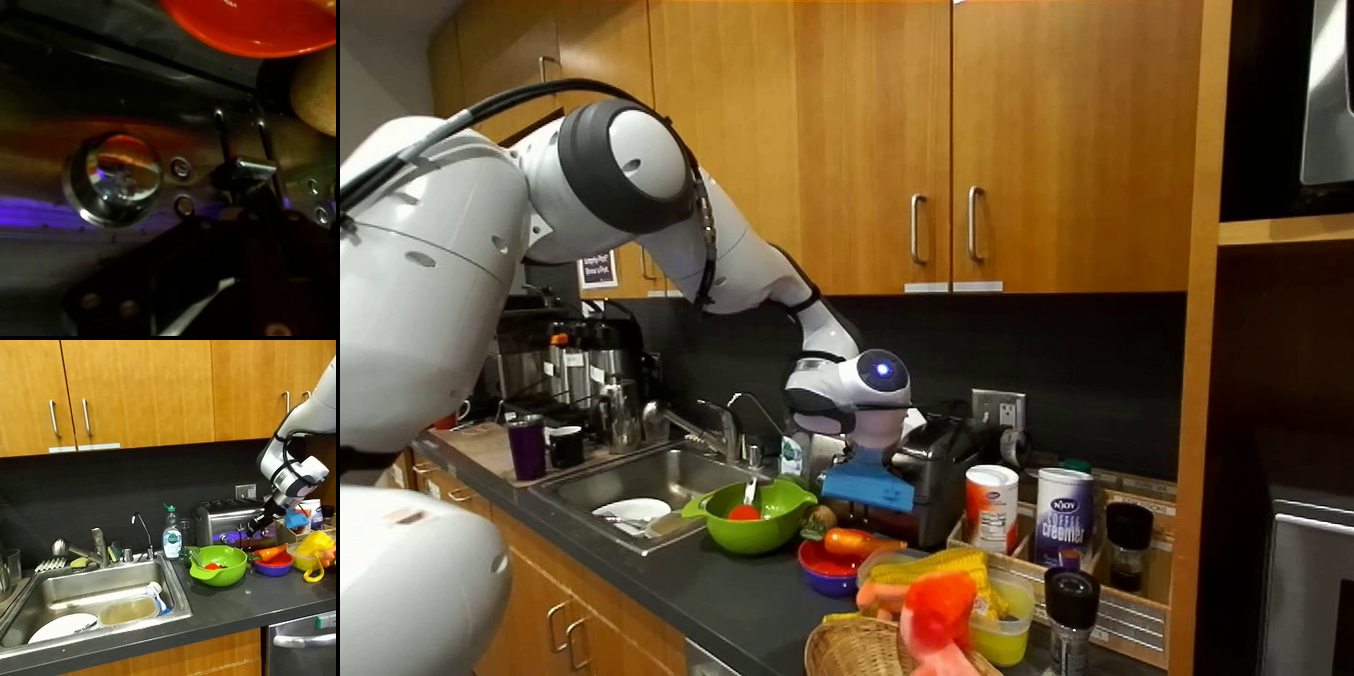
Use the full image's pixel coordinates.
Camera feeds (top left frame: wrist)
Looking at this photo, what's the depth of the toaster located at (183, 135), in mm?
166 mm.
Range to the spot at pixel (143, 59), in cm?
17.9 cm.
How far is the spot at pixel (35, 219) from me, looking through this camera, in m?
0.119 m.
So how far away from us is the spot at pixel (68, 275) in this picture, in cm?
11.8 cm.
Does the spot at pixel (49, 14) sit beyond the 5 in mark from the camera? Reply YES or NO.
YES.
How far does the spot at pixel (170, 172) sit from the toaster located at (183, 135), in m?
0.023 m.
